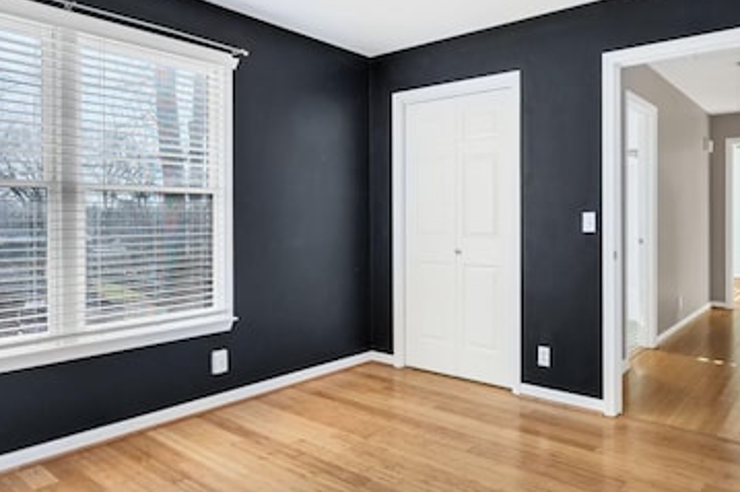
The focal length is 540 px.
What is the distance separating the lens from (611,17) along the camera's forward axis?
3.16 meters

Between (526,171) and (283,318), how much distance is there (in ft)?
6.57

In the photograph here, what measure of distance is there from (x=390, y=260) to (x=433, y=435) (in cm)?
171

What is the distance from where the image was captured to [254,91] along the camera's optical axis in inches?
145

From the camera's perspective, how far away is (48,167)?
2.79 m

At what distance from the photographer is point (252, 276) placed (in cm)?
376

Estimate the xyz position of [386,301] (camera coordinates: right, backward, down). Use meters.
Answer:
(0.15, -4.55, 0.45)

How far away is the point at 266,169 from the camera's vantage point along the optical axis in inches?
150

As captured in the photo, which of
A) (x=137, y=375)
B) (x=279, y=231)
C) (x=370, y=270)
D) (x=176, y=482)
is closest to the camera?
(x=176, y=482)

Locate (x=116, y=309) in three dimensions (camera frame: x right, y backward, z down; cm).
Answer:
(-138, -311, 34)

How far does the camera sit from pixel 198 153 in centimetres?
341

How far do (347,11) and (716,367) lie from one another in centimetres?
390

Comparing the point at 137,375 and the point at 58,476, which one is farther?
the point at 137,375

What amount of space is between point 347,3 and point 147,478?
2.83m

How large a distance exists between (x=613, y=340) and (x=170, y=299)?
2695mm

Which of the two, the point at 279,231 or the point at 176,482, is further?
the point at 279,231

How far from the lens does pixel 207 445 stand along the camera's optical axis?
303 cm

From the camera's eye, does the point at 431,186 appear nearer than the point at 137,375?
No

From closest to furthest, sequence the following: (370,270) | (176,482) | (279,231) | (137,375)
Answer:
1. (176,482)
2. (137,375)
3. (279,231)
4. (370,270)

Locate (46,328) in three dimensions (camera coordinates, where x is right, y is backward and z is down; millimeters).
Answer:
(-1608, -2852, 400)

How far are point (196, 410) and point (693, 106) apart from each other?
235 inches

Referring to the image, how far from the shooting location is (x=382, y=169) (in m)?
4.52

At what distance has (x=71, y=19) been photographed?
2.81 metres
